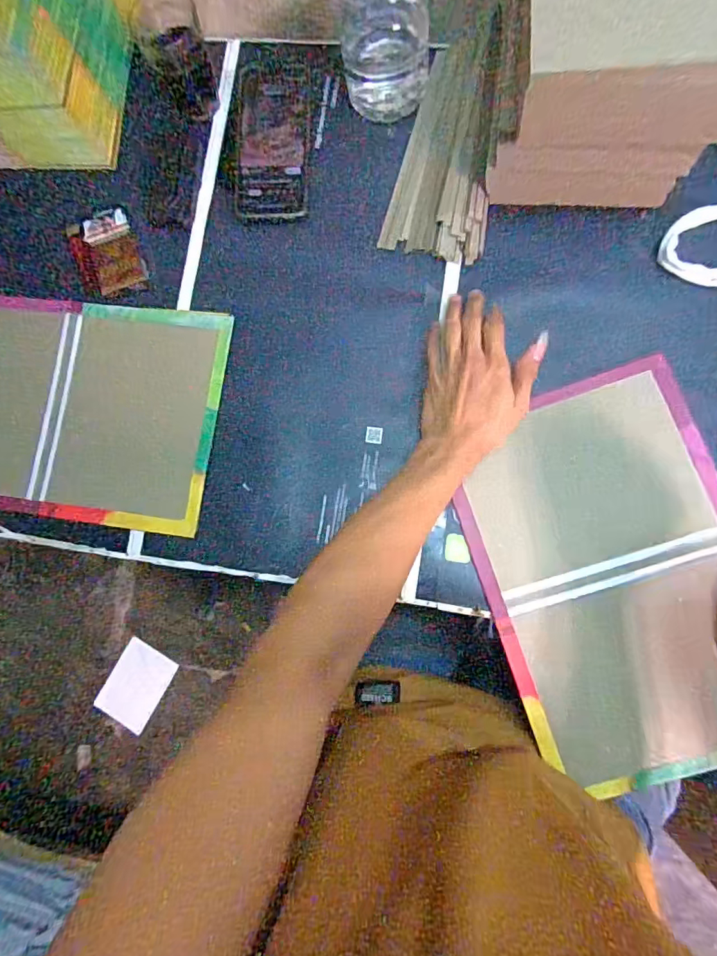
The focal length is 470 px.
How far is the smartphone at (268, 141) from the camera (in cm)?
51.8
